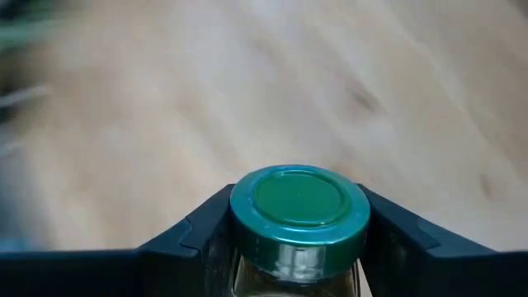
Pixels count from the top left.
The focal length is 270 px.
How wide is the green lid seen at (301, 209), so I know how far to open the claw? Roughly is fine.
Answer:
My estimate is 4 centimeters.
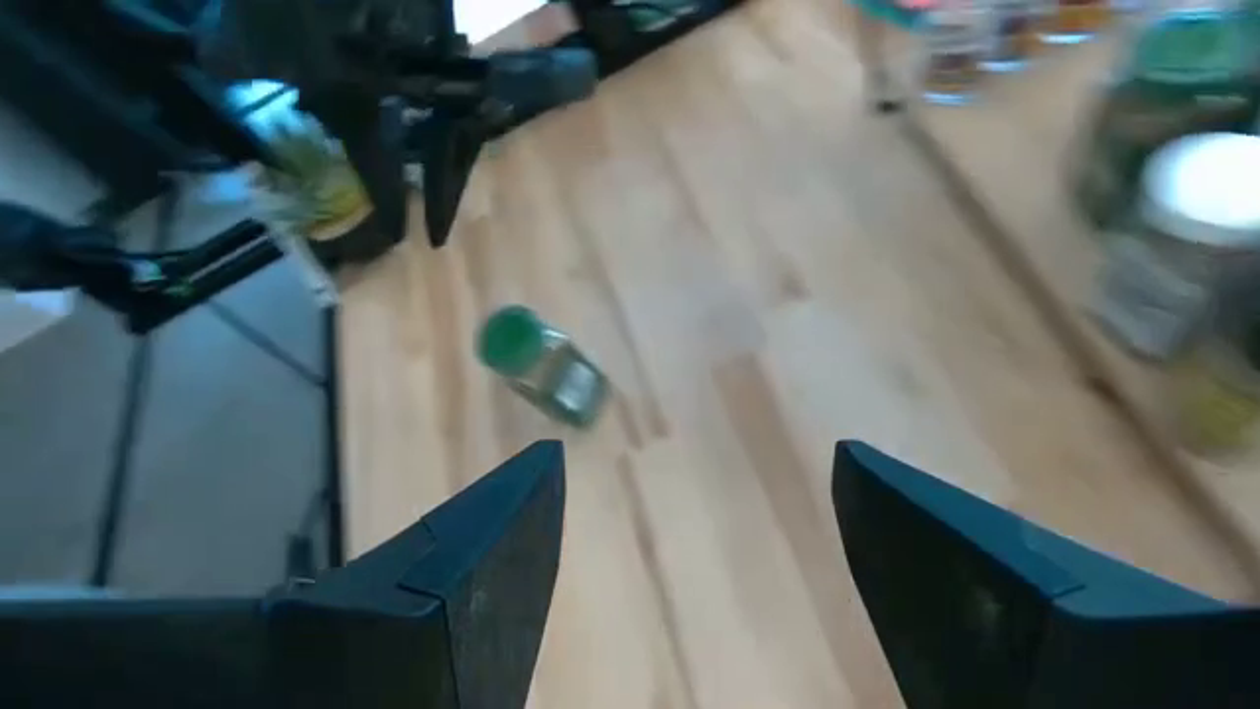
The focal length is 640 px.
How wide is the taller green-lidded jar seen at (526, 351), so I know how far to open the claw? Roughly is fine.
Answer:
My estimate is 5 centimeters.
